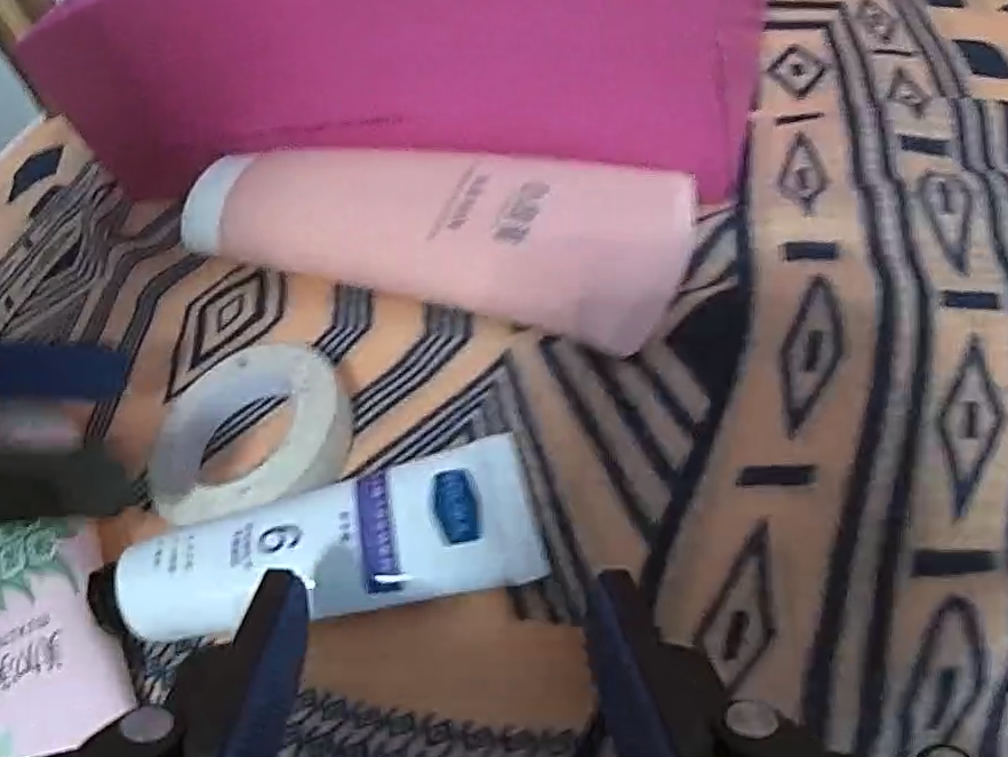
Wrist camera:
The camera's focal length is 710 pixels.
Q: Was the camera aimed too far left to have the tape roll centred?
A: no
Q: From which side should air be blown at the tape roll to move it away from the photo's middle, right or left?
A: right
